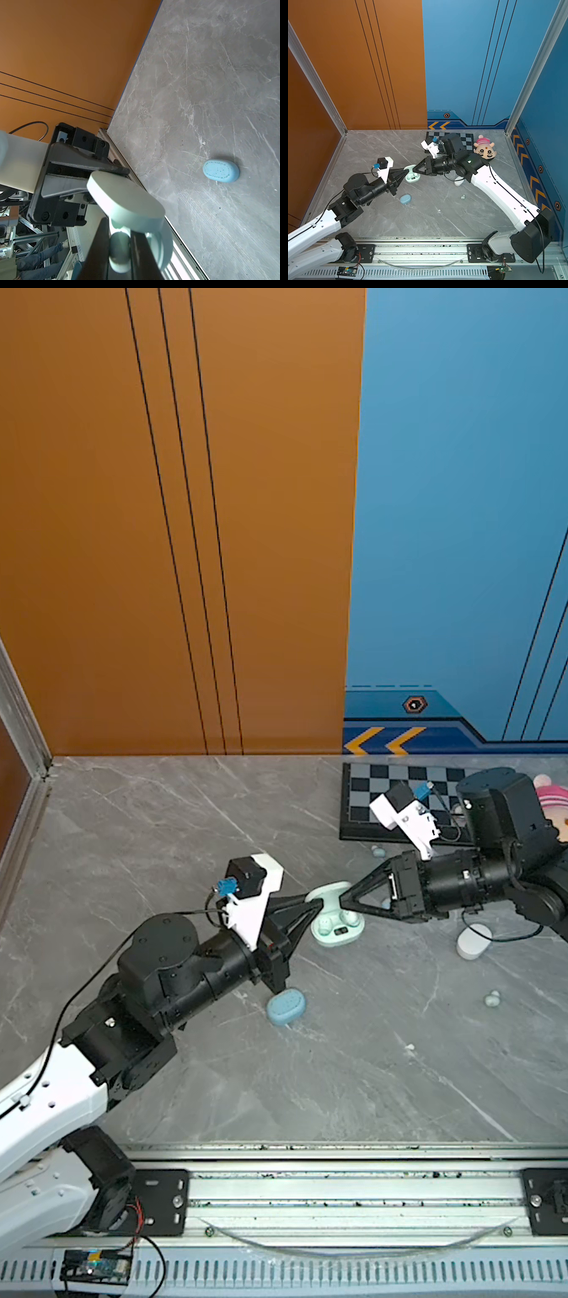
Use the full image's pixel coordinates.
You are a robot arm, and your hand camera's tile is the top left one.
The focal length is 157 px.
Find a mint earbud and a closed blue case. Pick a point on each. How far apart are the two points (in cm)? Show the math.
Mint earbud: at (120, 252), depth: about 7.8 cm
Closed blue case: at (220, 169), depth: about 29.4 cm
Offset in the image plane: about 18.8 cm
Depth offset = 29.4 - 7.8 = 21.6 cm
Total distance = sqrt(offset in the image plane^2 + depth offset^2) = sqrt(18.8^2 + 21.6^2) = 28.6 cm
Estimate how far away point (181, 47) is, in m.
0.452
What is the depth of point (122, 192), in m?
0.093
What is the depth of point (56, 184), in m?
0.139
